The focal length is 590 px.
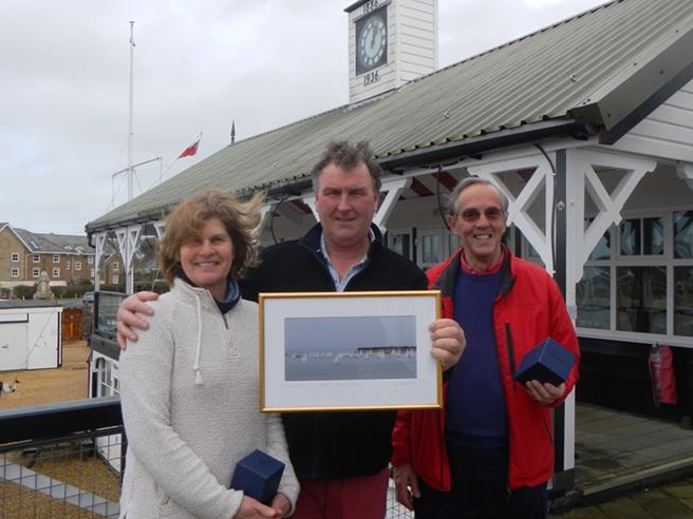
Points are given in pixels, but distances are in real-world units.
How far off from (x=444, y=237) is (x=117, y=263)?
65.0m

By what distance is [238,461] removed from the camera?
172 centimetres

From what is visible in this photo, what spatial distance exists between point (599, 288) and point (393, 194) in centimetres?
330

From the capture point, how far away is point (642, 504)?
4.60m

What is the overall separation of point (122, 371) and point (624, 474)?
15.3 feet

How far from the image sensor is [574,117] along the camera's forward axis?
4092mm

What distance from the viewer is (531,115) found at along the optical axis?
4520 millimetres

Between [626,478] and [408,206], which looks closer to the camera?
[626,478]

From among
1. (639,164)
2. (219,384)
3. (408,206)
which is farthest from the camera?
(408,206)

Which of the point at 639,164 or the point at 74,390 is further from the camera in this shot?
the point at 74,390

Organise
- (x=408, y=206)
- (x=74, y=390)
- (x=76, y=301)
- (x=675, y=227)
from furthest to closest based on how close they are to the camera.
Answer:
1. (x=76, y=301)
2. (x=74, y=390)
3. (x=408, y=206)
4. (x=675, y=227)

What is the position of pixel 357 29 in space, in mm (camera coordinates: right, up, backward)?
(274, 5663, -14547)

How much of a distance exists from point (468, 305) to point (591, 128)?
2.46 meters

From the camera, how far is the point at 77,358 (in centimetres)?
3018

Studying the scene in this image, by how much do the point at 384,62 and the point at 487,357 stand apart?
12.1m

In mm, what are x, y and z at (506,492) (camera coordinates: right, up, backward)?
(581, -844, -2148)

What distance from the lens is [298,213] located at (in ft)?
36.3

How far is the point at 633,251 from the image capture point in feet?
23.4

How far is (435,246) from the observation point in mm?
9228

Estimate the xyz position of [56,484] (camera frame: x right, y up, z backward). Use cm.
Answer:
(-109, -85, -225)

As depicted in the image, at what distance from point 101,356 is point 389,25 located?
9.81 metres

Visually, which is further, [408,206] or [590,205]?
[408,206]

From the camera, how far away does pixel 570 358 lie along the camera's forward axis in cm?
203
